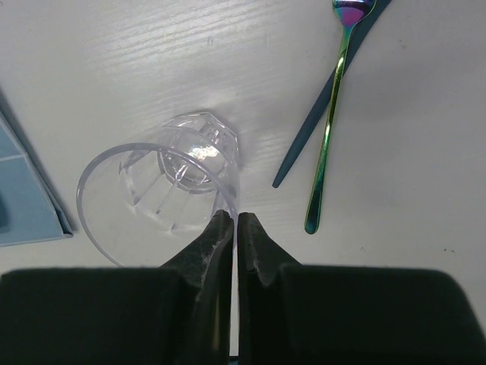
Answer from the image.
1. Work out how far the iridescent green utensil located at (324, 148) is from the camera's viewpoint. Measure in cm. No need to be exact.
Close to 21 centimetres.
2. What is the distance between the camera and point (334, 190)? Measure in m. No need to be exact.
It's roughly 0.23 metres from the lens.
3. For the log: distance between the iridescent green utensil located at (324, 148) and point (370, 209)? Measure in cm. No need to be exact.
My estimate is 6 centimetres.
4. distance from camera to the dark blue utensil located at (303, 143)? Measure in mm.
I'd estimate 213 millimetres.
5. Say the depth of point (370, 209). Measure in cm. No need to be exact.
Roughly 23 centimetres.
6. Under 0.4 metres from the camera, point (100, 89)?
Yes.
